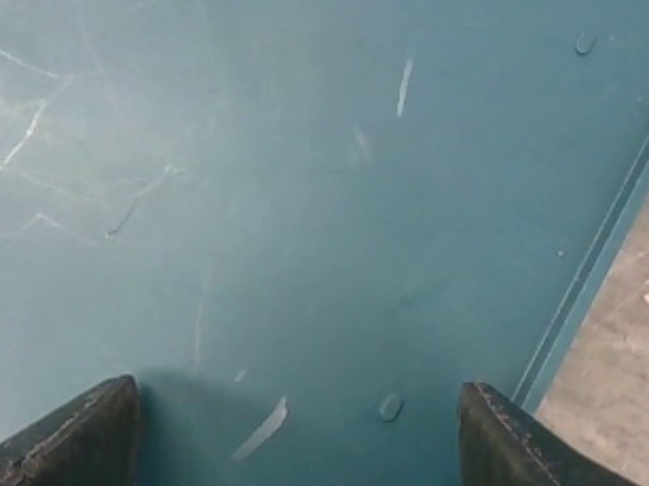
how far away is the surface at (252, 157) from the lid @ (157, 70)
[centimeters]
2.4
Give me the direct distance from the surface at (45, 406) to the surface at (212, 206). [centimeters]
4.8
Determine the distance from the surface at (28, 351) to the surface at (506, 305). [centimeters]
9.0
